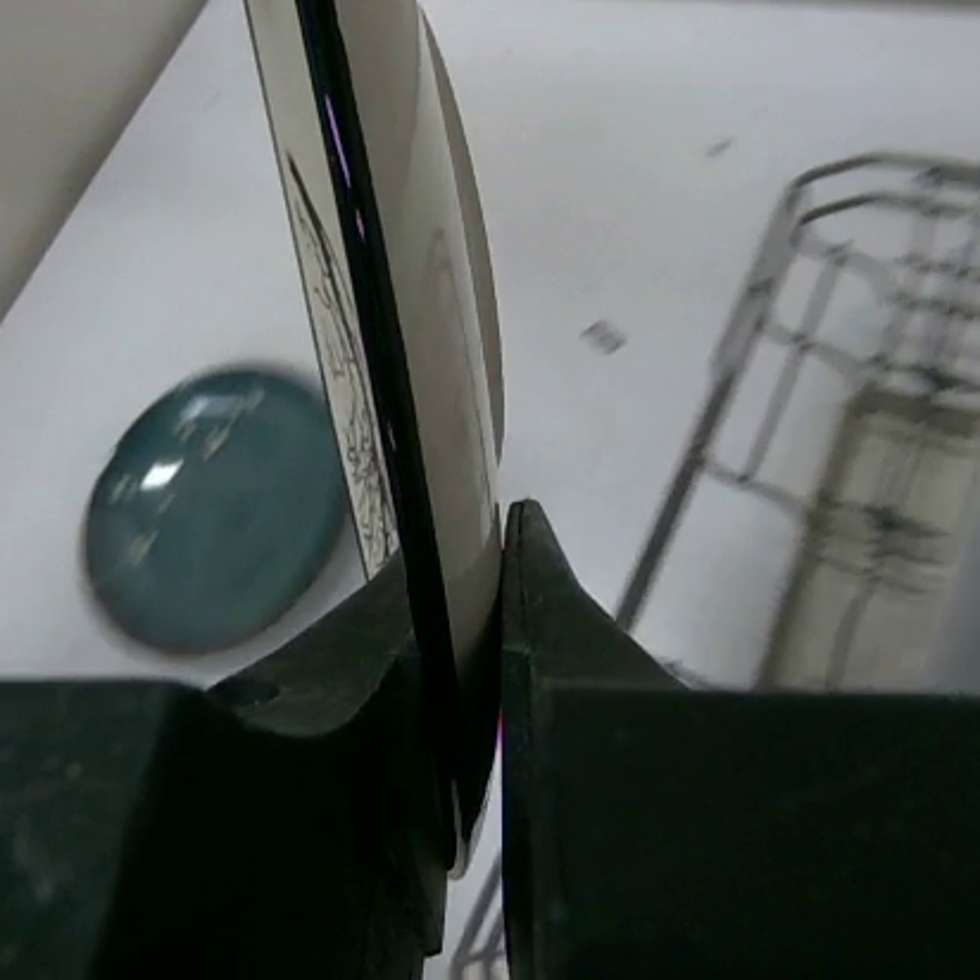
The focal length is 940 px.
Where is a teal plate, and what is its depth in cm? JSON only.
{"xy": [220, 503], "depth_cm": 66.1}
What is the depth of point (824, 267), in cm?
60.5
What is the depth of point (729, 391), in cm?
58.4
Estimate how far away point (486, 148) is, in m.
0.739
